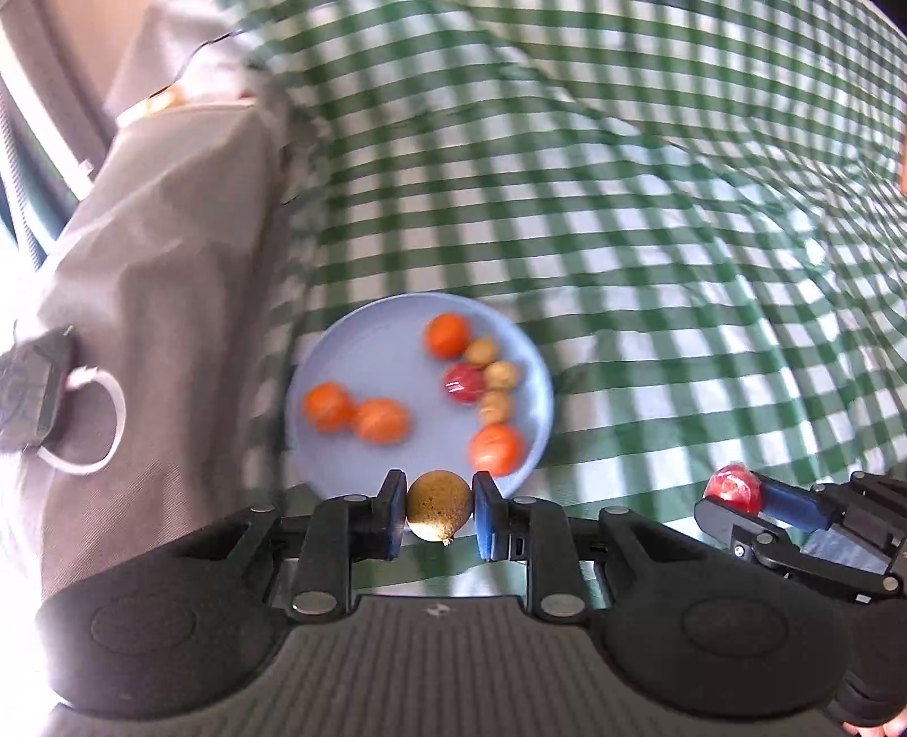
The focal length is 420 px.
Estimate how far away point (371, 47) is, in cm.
42.3
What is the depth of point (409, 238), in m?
0.427
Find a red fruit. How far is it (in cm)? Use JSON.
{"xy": [464, 382], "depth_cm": 31.4}
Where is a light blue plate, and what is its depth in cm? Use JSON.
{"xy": [373, 351], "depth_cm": 34.8}
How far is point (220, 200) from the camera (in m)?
0.322
